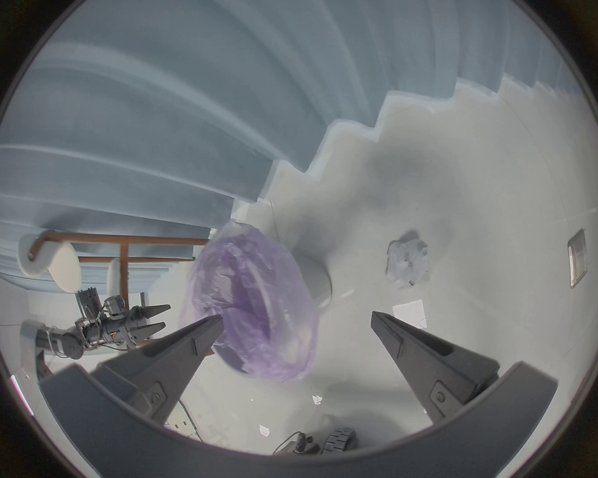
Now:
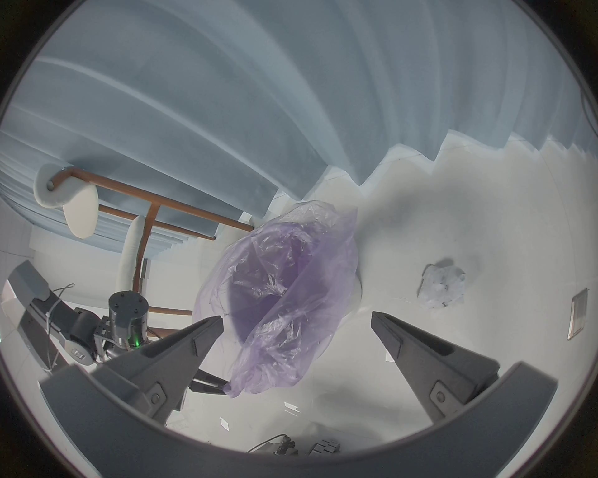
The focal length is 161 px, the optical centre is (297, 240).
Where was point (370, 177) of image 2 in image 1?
[315, 160]
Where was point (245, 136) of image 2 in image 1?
[176, 162]
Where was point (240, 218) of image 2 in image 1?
[210, 236]
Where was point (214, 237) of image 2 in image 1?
[193, 258]
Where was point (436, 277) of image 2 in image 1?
[399, 255]
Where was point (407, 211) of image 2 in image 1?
[360, 188]
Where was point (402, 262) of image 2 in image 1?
[365, 243]
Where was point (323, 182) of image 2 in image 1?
[274, 179]
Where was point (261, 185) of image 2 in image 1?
[216, 198]
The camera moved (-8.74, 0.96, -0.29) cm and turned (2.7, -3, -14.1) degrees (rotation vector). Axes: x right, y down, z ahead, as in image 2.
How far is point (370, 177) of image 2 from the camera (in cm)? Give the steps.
In image 1: (315, 160)
Lens distortion: too large to triangulate
Depth by eye ≈ 42.6 cm
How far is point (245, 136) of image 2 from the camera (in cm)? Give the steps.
In image 1: (176, 162)
Lens distortion: too large to triangulate
Depth by eye ≈ 29.8 cm
